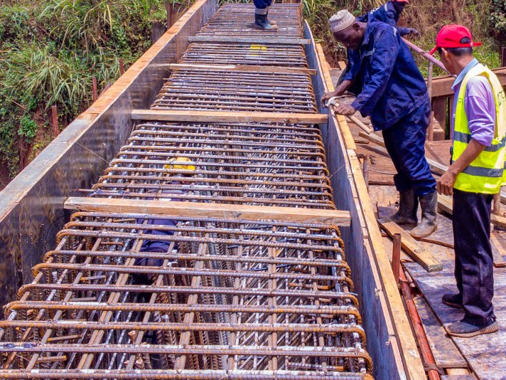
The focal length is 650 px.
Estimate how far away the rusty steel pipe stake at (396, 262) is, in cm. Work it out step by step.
Edge pixels: (398, 233), (396, 285)
True size ≈ 26.9 cm
Apparent size = √((398 − 396)² + (285 − 233)²) = 52 px
Depth = focal length × true size ÷ apparent size = 650 × 26.9 ÷ 52 = 336.2 cm
